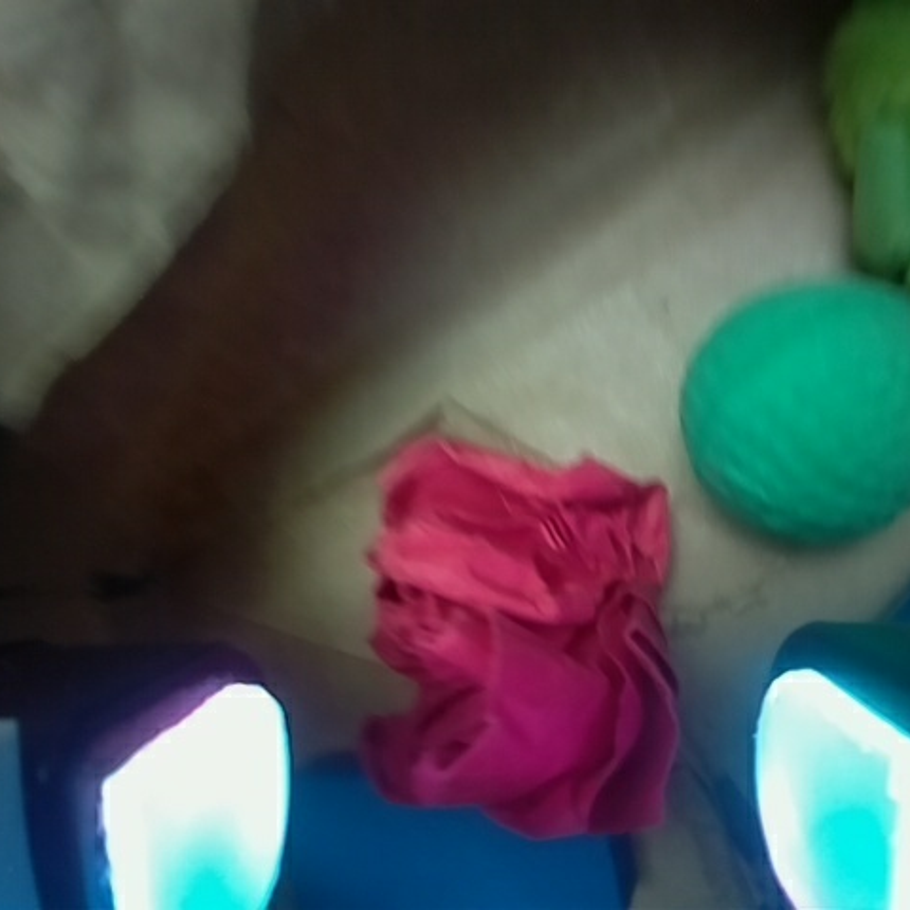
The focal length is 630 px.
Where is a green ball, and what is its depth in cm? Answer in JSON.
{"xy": [819, 402], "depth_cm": 8.2}
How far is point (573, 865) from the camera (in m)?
0.10
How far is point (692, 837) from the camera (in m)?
0.10
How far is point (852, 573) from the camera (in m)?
0.10
